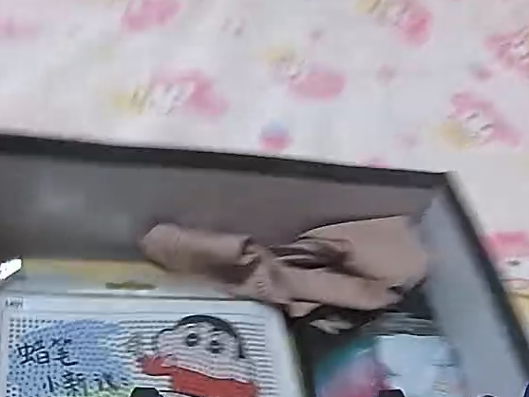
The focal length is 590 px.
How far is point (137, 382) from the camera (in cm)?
28.7
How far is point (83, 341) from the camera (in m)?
0.292
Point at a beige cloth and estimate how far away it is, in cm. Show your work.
Location: (362, 264)
Endpoints: (177, 272), (427, 264)
Apparent size = √((427 − 177)² + (272 − 264)²) = 250 px
Actual size ≈ 16.2 cm
Depth = focal length × actual size ÷ apparent size = 590 × 16.2 ÷ 250 = 38.2 cm
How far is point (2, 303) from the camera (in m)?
0.290
